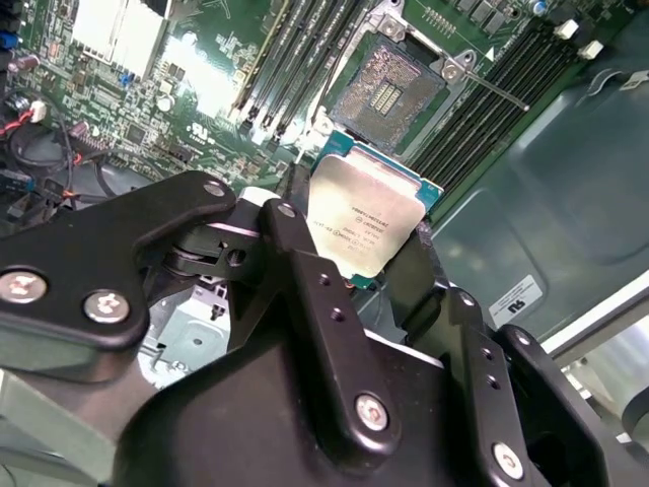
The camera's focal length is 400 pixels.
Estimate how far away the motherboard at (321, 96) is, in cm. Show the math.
True size ≈ 33.1 cm
Opposite edges: (50, 96), (555, 96)
Size in pixels = 555 − 50 = 505 px
Depth = focal length × true size ÷ size in pixels = 400 × 33.1 ÷ 505 = 26.2 cm
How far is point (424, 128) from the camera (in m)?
0.268
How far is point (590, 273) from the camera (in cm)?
17.7
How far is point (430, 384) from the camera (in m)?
0.086
